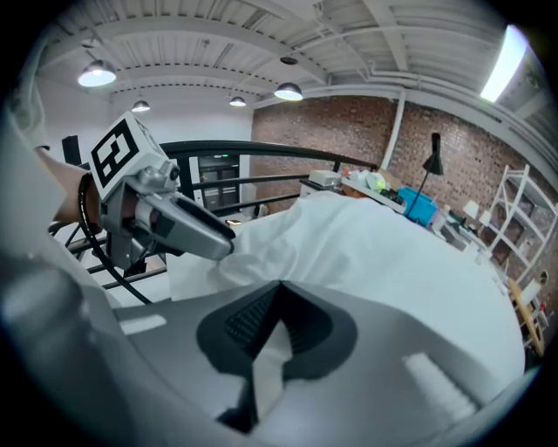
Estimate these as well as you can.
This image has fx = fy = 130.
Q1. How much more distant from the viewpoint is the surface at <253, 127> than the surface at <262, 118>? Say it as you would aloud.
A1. two feet

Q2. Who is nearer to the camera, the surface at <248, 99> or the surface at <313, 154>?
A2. the surface at <313, 154>

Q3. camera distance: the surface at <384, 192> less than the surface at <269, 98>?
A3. yes

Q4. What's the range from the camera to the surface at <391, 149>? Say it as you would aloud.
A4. six feet

